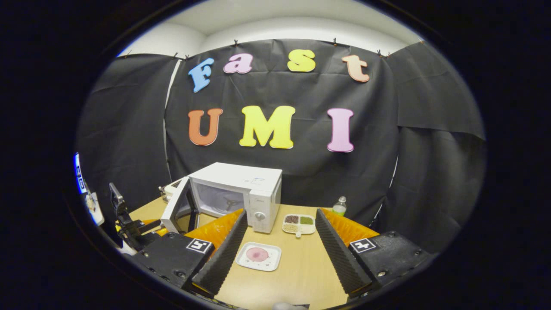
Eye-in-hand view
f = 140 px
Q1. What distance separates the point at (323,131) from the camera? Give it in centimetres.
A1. I'd say 77.0 cm.

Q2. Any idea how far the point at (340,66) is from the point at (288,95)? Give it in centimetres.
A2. Close to 46.6 cm.

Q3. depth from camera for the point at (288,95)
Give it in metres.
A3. 0.775 m, roughly.

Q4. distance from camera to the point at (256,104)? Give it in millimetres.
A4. Close to 812 mm.

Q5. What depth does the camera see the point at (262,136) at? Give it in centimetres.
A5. 84.2 cm or so.

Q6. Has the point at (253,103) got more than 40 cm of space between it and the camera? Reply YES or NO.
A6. YES

